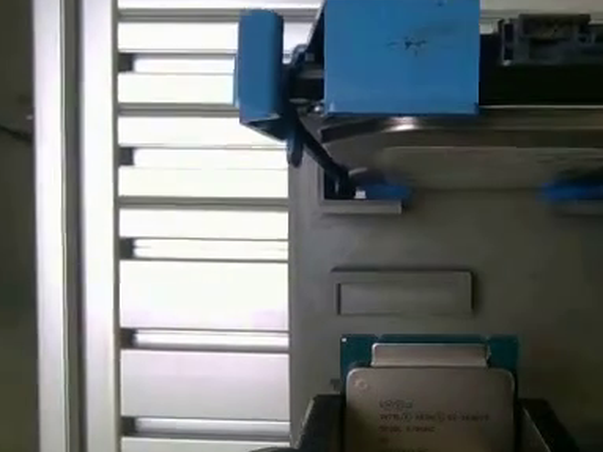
For this image, determine the depth of the cpu near (x=430, y=441). Give it in cm. Number only. -> 13.5
Guess how far the surface at (x=229, y=337) is from the lens. Give it in cm. Number only. -> 27.4
How far does the camera sit from the surface at (x=184, y=320) (cm)? Number only. -> 27.7
How far off is the surface at (x=21, y=169) from whoever took this picture (cm)? Number only. -> 116.4
What depth would a depth sensor at the camera report for the surface at (x=25, y=317) (cm)? Number only. -> 117.5
Could you figure out which of the surface at (x=589, y=336) and the surface at (x=292, y=111) is farther away? -> surface at (x=589, y=336)
distance camera the surface at (x=292, y=77)
Give it in cm. Number only. -> 10.8
